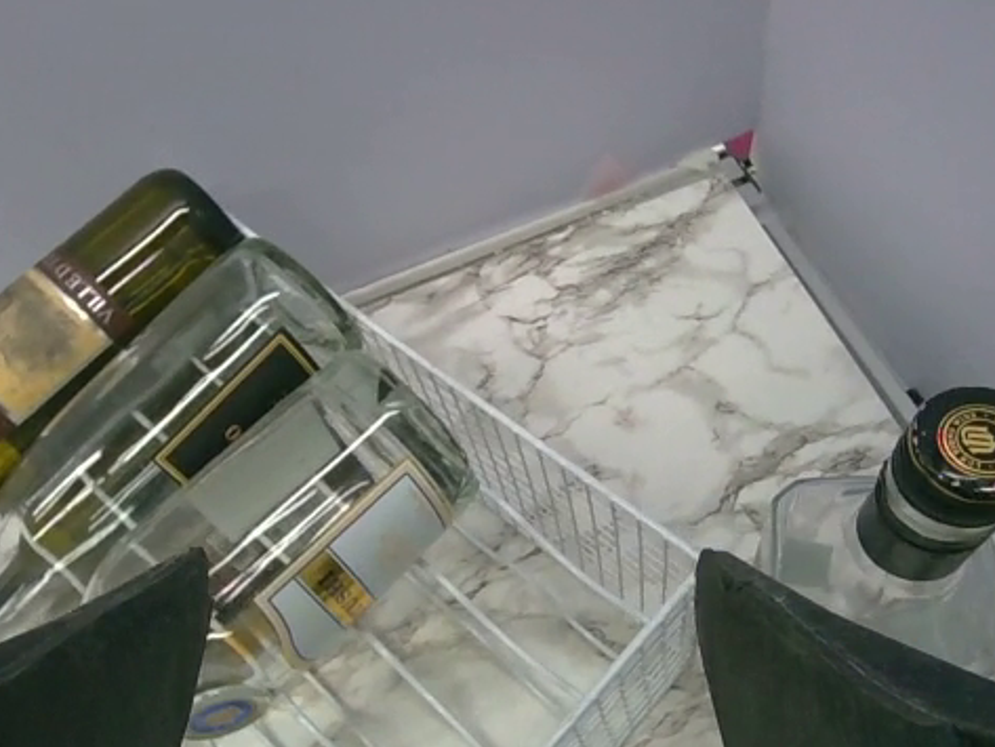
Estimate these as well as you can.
If someone at the camera is told to take the rightmost of the two, which do they pick, the wine bottle @ (257, 325) or the gold logo @ (983, 440)?
Answer:
the gold logo
Suppose the image is rotated so its right edge becomes the top edge. Would the gold logo @ (983, 440) be above or below the wine bottle @ (257, 325)?
Answer:
above
Suppose a sound pulse were emitted from the camera. Which would it hit later, the wine bottle @ (257, 325) or the gold logo @ (983, 440)?
Answer:
the wine bottle
